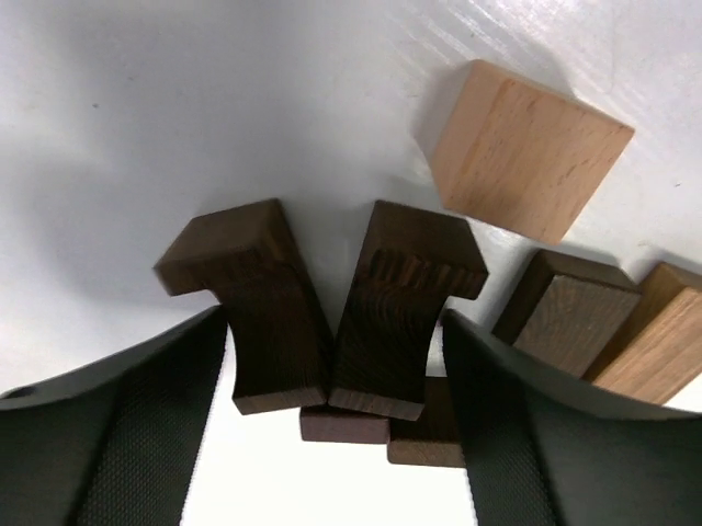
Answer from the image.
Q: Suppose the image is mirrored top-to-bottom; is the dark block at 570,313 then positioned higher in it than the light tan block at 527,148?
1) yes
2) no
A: 1
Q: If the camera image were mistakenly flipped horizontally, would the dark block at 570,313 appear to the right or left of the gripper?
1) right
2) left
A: 2
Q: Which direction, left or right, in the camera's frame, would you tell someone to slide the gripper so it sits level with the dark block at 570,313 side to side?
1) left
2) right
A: 2
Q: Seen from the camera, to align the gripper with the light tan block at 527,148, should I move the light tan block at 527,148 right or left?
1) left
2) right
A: 1
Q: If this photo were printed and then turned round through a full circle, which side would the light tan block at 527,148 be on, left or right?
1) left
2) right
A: 2
